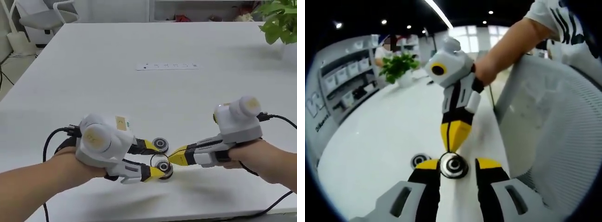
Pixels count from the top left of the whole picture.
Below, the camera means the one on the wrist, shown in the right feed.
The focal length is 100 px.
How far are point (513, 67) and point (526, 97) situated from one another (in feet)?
0.30

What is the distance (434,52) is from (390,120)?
74.06 inches

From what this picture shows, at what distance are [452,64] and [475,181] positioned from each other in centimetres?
19.8

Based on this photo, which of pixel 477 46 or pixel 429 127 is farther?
pixel 477 46

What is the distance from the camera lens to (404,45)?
254.8cm

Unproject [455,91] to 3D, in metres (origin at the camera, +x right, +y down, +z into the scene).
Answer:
(-0.002, -0.043, 0.189)

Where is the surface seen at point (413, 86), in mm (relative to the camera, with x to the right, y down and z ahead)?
(-321, -210, 683)

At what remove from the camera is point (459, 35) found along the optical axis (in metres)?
3.62

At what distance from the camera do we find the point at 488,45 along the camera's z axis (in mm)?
3666

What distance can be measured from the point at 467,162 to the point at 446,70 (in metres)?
0.17

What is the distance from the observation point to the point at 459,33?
3.55 metres

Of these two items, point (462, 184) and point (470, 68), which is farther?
point (470, 68)

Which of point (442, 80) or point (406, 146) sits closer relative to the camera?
point (442, 80)

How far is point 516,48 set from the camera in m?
0.17

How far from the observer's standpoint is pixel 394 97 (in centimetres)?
55.6

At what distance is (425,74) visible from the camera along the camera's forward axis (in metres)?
1.01

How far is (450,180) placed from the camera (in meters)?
0.14
